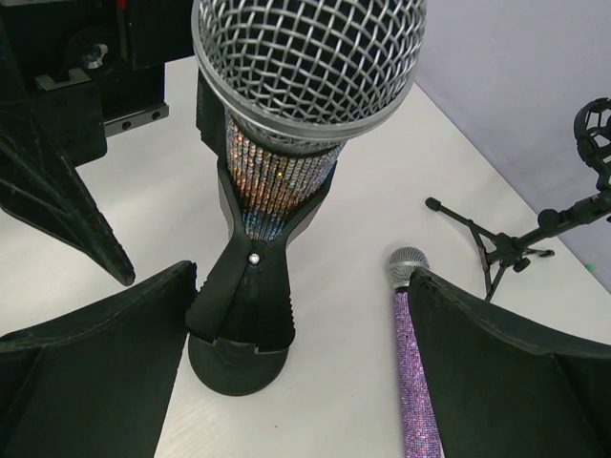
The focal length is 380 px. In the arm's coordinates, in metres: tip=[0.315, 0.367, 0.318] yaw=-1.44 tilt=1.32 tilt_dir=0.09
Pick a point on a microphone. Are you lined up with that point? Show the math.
Microphone: at (421, 433)
Going straight down, the gripper lands at: (257, 357)
Offset right in the image ≈ 0.172 m
Offset up in the image ≈ -0.073 m
Image right, in the arm's axes = (cos(yaw), sin(yaw)) = (cos(-1.44), sin(-1.44)) = (0.130, -0.991)
Image up, in the arm's axes = (-sin(yaw), cos(yaw)) = (0.991, 0.130)
Move = offset right · image right + offset up · image up = 0.172 · (0.130, -0.991) + (-0.073) · (0.991, 0.130) = (-0.050, -0.180) m
New position = tip + move = (0.315, 0.367) + (-0.050, -0.180) = (0.265, 0.187) m
Length of the move = √((-0.050)² + (-0.180)²) = 0.187 m
Lined up (within 0.02 m)? 0.187 ≥ 0.02, so no
